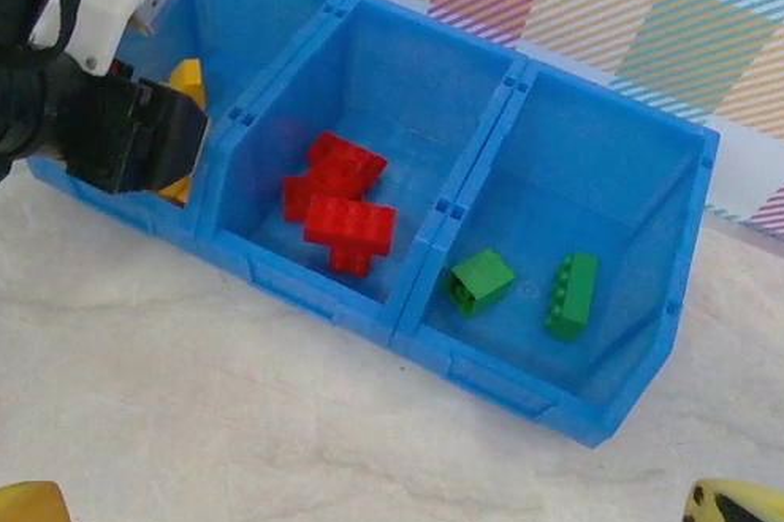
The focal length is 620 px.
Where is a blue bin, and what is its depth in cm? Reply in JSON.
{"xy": [586, 168], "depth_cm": 51.7}
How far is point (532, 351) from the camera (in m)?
0.470
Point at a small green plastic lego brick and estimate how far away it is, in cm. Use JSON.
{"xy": [480, 279], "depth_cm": 46.2}
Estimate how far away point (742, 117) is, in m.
0.515
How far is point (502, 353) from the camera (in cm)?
46.7
